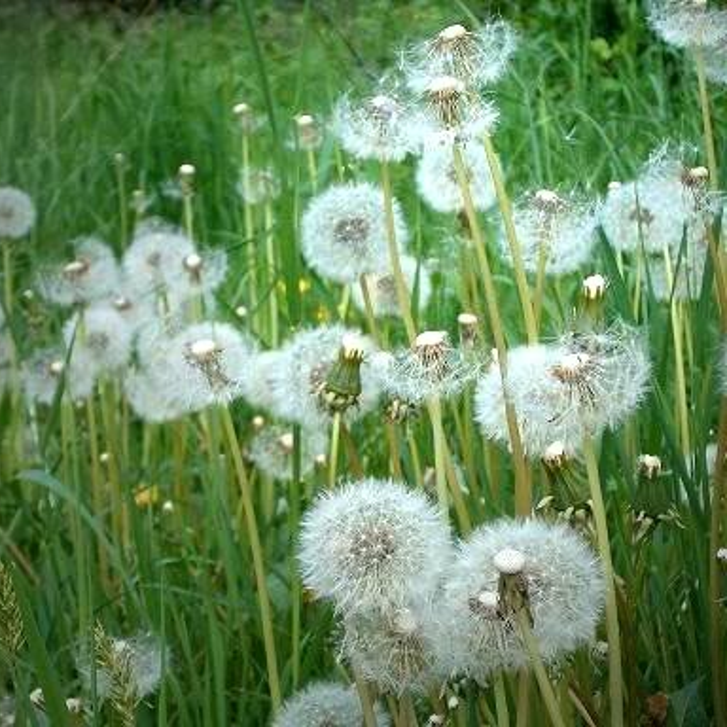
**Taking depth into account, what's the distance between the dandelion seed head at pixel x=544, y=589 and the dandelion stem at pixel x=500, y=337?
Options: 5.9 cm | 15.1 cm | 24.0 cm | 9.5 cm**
9.5 cm

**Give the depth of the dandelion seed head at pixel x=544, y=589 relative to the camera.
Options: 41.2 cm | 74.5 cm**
74.5 cm

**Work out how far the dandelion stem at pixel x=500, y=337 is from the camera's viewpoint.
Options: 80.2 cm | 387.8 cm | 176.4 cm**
80.2 cm

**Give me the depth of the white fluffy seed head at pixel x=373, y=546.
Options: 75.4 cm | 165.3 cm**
75.4 cm

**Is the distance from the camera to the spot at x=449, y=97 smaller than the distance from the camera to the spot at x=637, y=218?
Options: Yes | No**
Yes

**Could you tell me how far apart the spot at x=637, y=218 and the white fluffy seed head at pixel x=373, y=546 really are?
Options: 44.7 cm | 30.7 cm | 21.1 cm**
30.7 cm

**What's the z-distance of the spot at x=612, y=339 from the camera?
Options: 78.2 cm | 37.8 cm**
78.2 cm

